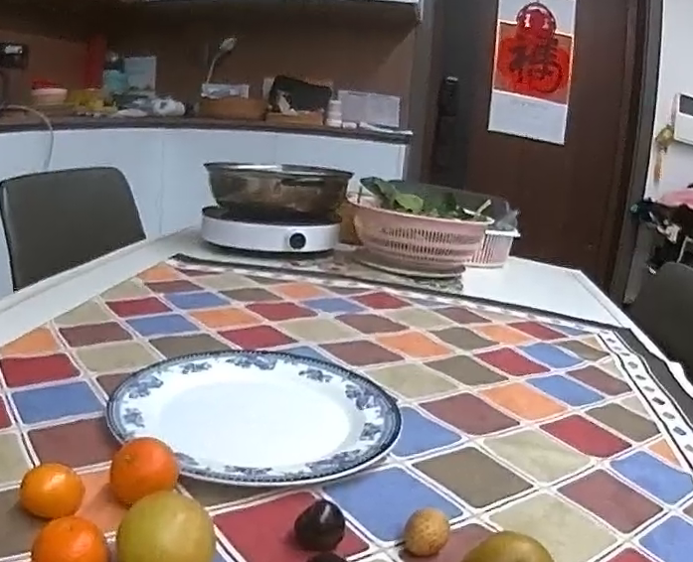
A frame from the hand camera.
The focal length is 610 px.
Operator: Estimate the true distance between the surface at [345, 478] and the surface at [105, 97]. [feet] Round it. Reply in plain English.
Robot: I get 8 feet.
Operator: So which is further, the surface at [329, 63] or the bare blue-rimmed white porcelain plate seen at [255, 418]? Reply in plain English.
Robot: The surface at [329, 63] lies farther out.
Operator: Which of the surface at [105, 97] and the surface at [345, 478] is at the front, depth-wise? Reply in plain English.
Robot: It's the surface at [345, 478].
